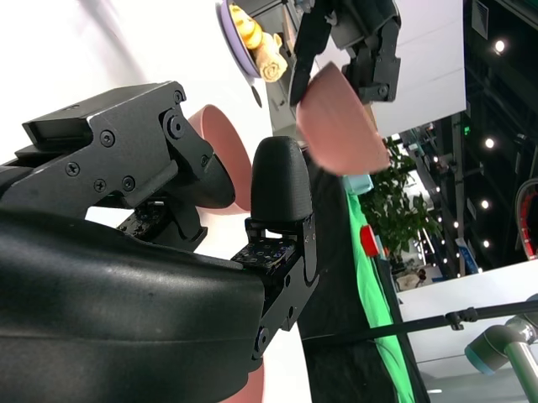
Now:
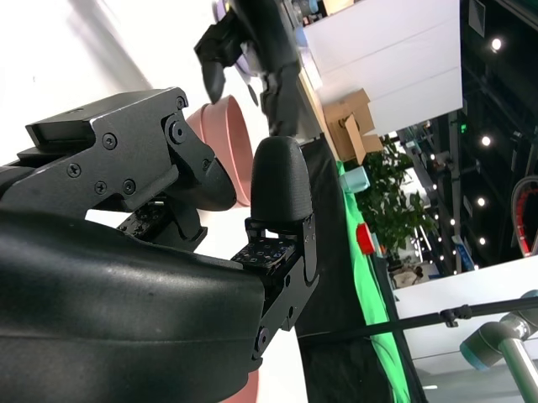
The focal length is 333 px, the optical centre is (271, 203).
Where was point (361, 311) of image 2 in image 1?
[364, 313]
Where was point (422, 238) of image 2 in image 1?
[425, 241]
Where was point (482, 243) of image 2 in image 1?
[486, 245]
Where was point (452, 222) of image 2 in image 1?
[456, 224]
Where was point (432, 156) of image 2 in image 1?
[435, 158]
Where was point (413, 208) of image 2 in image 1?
[416, 211]
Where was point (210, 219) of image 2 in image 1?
[211, 221]
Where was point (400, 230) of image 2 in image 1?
[403, 232]
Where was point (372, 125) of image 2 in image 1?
[375, 127]
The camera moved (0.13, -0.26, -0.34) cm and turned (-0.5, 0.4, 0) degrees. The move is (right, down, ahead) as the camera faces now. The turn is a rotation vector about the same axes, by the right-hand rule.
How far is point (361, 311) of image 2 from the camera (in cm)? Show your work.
Match in image 1: (364, 313)
Lens distortion: small
With the camera's turn undone = (364, 313) rotated by (0.5, -0.4, 0) degrees = (361, 310)
Disparity in y = 310 - 311 = -1 px, too small to triangulate
Depth ~ 89.2 cm
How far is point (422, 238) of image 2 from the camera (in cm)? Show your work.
Match in image 1: (425, 241)
Lens distortion: small
With the camera's turn undone = (425, 241) rotated by (0.5, -0.4, 0) degrees = (422, 238)
Disparity in x = 422 - 422 = 0 px, too small to triangulate
Depth ~ 443.2 cm
